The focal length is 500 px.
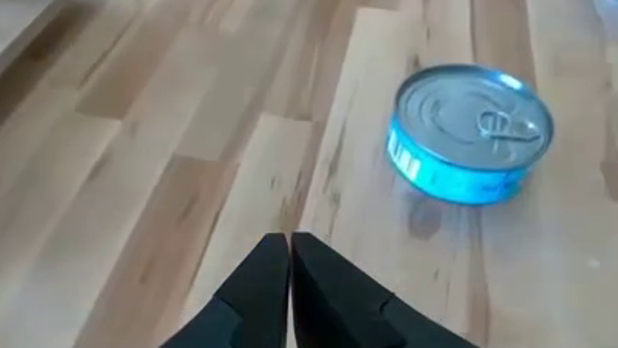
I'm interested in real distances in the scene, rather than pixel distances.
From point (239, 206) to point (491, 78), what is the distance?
16.9 centimetres

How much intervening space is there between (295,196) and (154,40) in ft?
0.62

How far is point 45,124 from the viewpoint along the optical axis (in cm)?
31.4

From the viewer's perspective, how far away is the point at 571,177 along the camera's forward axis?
1.013 ft

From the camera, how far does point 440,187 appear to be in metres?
0.28

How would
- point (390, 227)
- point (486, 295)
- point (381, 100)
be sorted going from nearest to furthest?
point (486, 295) < point (390, 227) < point (381, 100)

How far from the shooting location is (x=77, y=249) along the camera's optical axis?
10.05 inches

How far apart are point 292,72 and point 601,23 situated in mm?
251

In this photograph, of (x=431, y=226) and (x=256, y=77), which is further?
(x=256, y=77)

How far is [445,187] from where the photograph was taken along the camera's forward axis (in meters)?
0.28

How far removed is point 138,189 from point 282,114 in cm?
10.7

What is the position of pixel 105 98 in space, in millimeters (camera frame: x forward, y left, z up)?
(332, 143, 53)

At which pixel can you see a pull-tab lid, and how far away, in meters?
(470, 134), 0.283 meters

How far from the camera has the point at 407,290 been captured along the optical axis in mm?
254

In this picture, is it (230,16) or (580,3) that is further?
(580,3)

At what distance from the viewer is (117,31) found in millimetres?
384

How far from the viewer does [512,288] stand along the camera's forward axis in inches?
10.17

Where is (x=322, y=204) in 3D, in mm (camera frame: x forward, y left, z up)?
(285, -7, -17)
